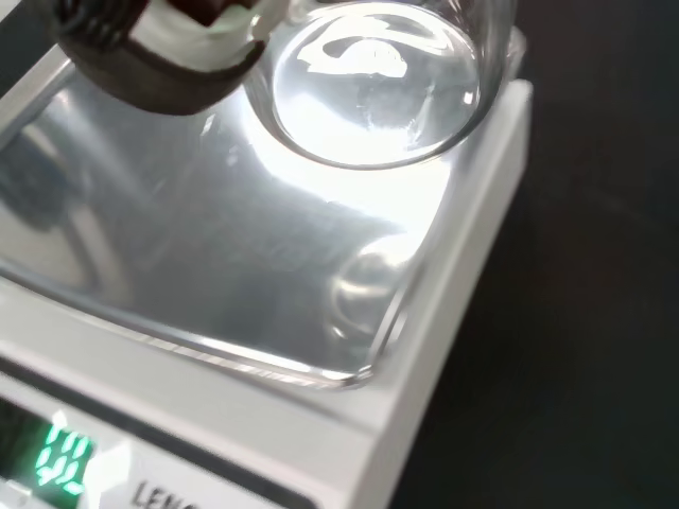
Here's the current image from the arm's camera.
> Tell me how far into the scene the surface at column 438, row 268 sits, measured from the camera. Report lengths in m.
0.204
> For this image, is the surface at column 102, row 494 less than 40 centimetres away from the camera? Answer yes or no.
Yes
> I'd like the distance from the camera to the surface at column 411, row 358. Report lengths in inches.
7.6
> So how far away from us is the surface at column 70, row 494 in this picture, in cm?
19.6
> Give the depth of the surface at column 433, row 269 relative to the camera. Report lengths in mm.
204
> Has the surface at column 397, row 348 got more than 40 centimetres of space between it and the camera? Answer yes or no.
No
